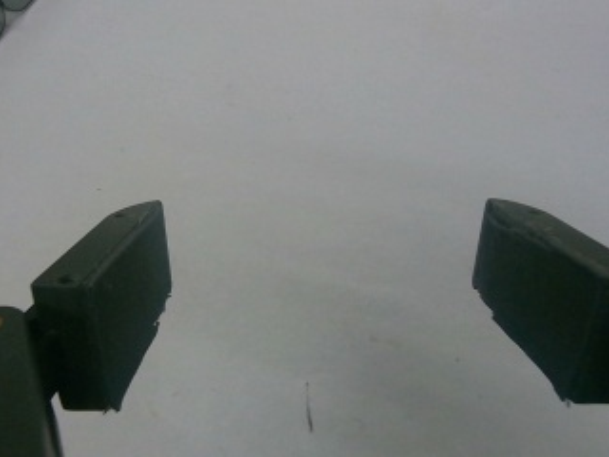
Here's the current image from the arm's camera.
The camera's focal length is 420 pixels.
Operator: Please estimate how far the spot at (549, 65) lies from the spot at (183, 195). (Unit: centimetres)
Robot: Best guess: 18.5 centimetres.
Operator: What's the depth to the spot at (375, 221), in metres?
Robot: About 0.167 metres from the camera.
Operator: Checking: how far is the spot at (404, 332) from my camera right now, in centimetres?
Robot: Depth: 14.4 centimetres.
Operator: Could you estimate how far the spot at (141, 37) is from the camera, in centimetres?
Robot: Close to 24.1 centimetres.
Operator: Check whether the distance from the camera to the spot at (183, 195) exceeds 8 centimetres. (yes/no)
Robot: yes
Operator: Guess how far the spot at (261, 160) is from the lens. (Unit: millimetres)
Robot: The depth is 186 millimetres.
